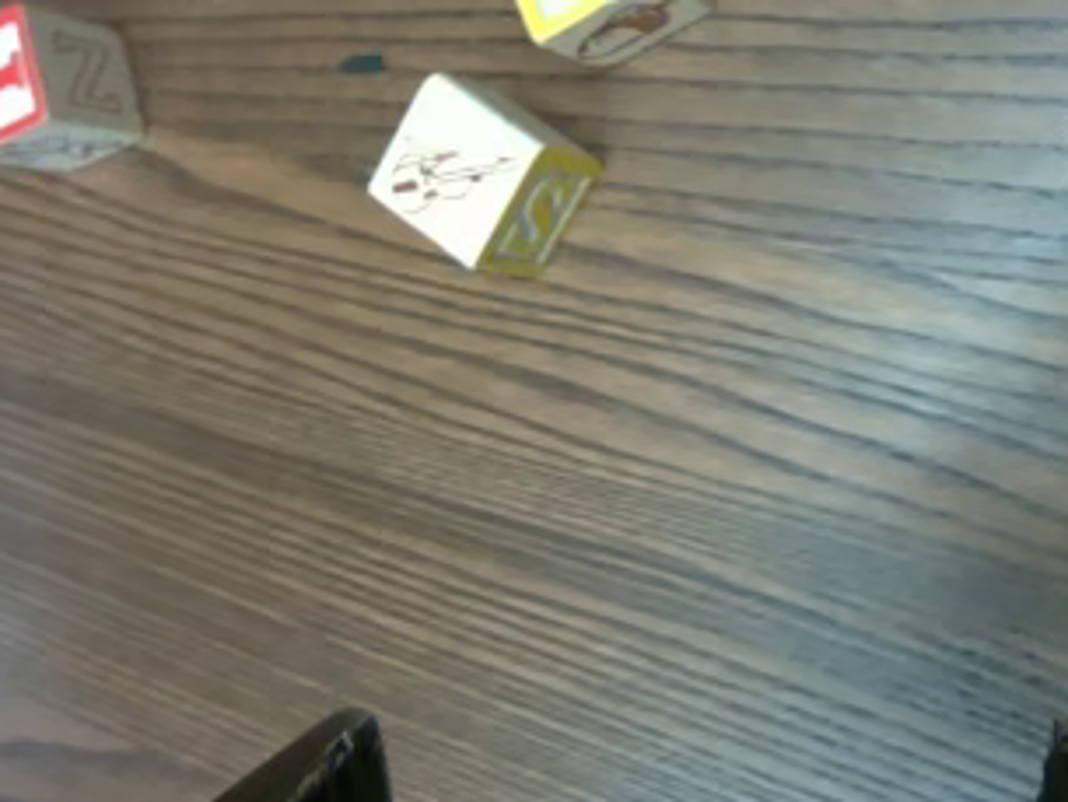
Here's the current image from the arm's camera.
> Is the yellow-faced cube at (488, 176)'s width bigger than 0.9 inches?
Yes.
